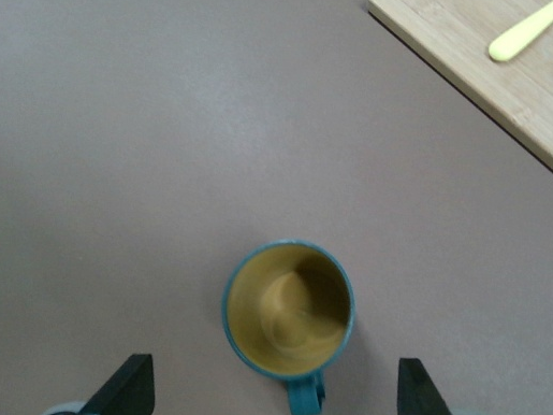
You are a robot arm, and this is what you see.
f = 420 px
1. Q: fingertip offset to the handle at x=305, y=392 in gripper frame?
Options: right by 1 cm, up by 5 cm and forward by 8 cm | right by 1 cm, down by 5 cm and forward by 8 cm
right by 1 cm, down by 5 cm and forward by 8 cm
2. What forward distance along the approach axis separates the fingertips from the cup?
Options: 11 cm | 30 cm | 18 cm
18 cm
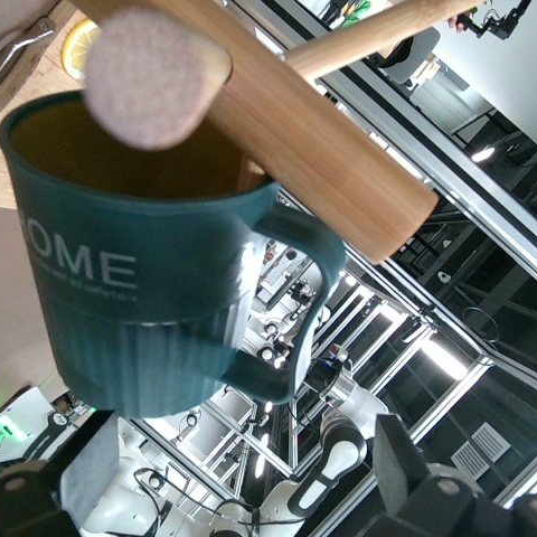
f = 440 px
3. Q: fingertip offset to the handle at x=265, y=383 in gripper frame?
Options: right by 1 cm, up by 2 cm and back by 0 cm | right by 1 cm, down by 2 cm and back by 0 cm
right by 1 cm, up by 2 cm and back by 0 cm
